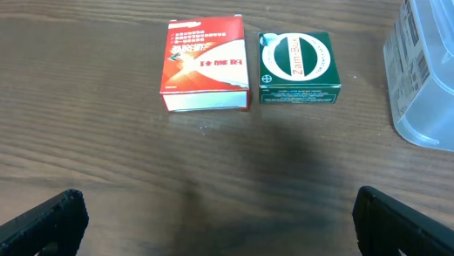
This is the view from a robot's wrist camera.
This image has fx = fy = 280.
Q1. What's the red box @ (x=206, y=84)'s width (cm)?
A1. Best guess: 7.0 centimetres.

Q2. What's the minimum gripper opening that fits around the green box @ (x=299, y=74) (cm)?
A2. 6.0 centimetres or so.

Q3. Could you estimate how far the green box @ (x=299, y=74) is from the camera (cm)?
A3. Somewhere near 22.6 centimetres.

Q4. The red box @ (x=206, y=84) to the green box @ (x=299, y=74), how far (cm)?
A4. roughly 7.5 centimetres

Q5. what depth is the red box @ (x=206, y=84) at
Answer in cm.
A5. About 22.6 centimetres from the camera.

